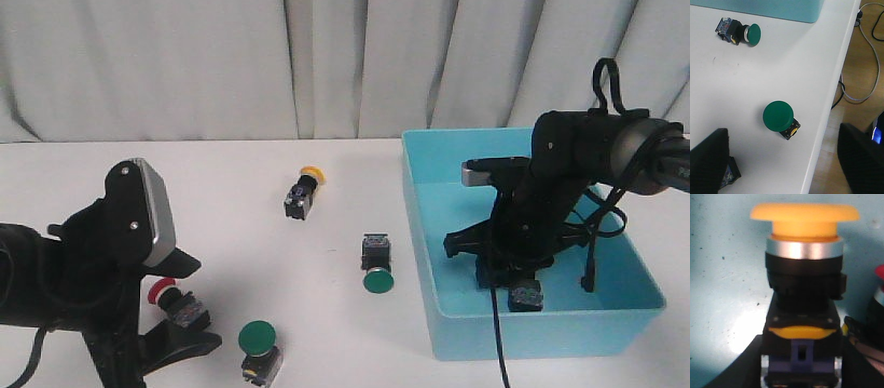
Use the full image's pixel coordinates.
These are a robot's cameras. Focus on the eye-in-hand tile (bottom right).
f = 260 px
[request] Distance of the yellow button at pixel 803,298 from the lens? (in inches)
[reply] Approximately 3.7 inches.
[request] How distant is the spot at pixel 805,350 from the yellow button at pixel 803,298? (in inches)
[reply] I'd say 0.8 inches.
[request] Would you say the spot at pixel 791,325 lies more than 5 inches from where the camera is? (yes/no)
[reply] No
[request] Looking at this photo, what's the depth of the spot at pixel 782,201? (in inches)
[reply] 6.0 inches, roughly.
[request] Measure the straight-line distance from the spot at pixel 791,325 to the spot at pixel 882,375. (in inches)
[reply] My estimate is 1.3 inches.
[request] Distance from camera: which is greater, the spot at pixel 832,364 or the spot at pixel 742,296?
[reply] the spot at pixel 742,296
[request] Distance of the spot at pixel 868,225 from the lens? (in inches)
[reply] Maybe 5.9 inches.
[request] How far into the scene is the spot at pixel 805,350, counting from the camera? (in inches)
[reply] It's 3.8 inches away.
